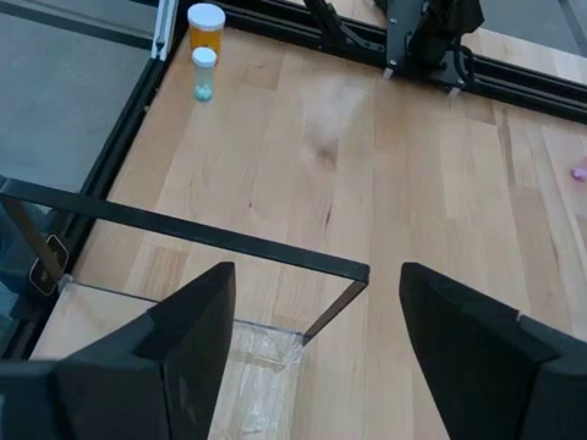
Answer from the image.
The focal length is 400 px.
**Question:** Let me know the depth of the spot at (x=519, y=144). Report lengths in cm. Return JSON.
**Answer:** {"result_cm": 58.6}

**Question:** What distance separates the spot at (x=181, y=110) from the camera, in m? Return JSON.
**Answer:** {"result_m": 0.487}

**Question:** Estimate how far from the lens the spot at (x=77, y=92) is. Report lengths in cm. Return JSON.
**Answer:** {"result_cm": 142.7}

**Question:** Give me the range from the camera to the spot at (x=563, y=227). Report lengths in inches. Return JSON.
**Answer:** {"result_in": 20.5}

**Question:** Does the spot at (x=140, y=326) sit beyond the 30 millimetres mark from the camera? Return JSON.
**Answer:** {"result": true}

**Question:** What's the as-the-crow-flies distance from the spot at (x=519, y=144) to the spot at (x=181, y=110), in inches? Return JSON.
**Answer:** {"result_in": 18.8}

